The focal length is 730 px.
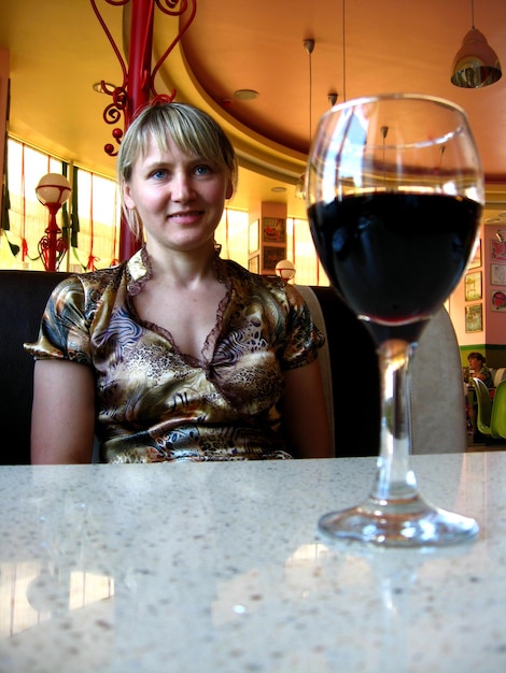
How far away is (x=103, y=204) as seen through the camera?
9.53 m

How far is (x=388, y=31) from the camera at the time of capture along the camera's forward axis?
600 cm

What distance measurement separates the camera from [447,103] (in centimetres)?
39

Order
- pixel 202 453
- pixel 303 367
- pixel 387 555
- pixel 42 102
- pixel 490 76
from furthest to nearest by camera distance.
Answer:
1. pixel 42 102
2. pixel 490 76
3. pixel 303 367
4. pixel 202 453
5. pixel 387 555

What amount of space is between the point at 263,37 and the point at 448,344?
527 cm

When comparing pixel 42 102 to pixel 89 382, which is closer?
pixel 89 382

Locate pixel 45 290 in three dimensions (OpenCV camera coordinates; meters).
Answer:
(-0.41, -0.09, 1.43)

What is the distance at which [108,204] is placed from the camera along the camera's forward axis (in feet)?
31.6

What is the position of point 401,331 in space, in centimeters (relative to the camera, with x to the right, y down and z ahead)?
(8, 0, 40)

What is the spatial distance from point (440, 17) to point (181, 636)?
250 inches

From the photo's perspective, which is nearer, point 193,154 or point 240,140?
point 193,154

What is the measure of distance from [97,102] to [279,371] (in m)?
6.29

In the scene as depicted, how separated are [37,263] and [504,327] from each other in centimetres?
736

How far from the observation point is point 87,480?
573 mm

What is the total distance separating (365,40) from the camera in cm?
615

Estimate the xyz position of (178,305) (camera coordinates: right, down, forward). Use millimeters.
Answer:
(-139, -57, 1352)

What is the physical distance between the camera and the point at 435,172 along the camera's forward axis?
384 millimetres

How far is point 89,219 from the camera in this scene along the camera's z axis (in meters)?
9.29

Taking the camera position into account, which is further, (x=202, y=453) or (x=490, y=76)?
(x=490, y=76)

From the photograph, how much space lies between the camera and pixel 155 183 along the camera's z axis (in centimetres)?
135

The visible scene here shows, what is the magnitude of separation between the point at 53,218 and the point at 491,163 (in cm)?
688

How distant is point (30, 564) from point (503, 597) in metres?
0.20

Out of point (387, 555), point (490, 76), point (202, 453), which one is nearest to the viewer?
point (387, 555)
